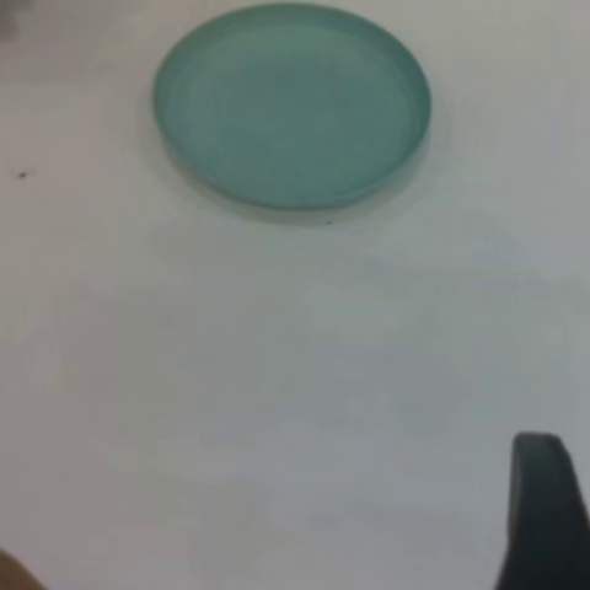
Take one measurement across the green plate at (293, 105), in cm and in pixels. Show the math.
Actual size ≈ 20.6 cm
Edges: (154, 106), (429, 106)
Size in the image = 429 − 154 = 275 px
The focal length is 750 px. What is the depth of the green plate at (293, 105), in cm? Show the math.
Distance = focal length × actual size ÷ size in the image = 750 × 20.6 ÷ 275 = 56.2 cm
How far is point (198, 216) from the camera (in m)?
0.522
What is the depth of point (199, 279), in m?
0.496
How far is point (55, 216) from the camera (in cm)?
51.2
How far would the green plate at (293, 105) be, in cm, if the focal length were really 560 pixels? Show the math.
Distance = focal length × actual size ÷ size in the image = 560 × 20.6 ÷ 275 = 41.9 cm
